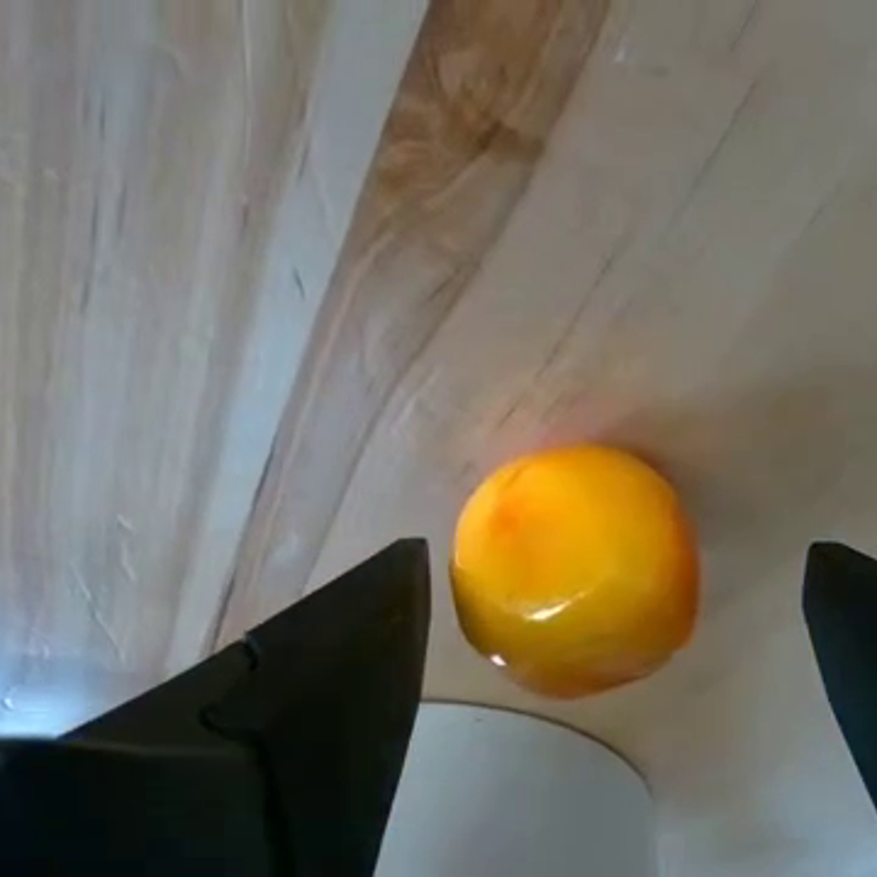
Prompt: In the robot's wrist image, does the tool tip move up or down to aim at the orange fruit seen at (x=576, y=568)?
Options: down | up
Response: up

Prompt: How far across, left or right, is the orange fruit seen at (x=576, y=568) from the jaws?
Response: left by 0.006 m

